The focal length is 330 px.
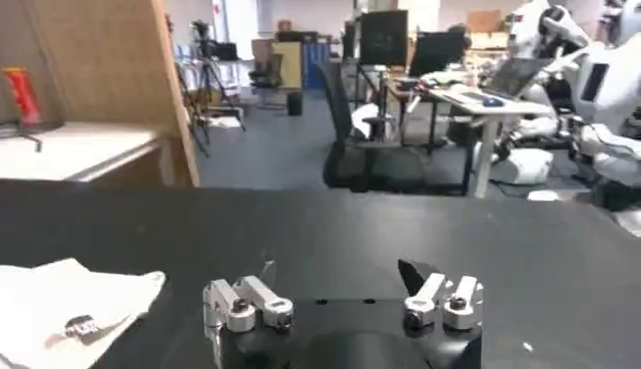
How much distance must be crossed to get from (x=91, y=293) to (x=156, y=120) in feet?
4.15

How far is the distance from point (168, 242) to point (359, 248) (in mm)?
295

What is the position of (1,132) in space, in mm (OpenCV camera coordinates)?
(-1175, -204, 1182)

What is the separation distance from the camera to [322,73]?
1643 mm

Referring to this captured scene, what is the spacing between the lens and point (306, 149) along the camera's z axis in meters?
3.77

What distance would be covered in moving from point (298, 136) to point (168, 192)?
3662 millimetres

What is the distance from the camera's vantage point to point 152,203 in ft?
2.08

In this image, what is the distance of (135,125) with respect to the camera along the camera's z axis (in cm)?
132.6

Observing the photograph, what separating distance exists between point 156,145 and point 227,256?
929mm

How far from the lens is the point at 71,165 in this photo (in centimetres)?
86.6

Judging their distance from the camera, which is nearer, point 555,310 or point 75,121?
point 555,310

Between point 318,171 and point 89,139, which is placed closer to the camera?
point 89,139

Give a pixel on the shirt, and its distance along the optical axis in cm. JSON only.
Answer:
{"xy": [69, 305], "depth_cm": 33.6}

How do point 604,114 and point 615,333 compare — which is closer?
point 615,333

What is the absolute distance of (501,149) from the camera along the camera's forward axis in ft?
5.99

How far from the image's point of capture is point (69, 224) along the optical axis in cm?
56.2

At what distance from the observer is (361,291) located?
0.40 m

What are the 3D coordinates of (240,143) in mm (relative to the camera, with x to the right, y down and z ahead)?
(-1008, -551, 4016)
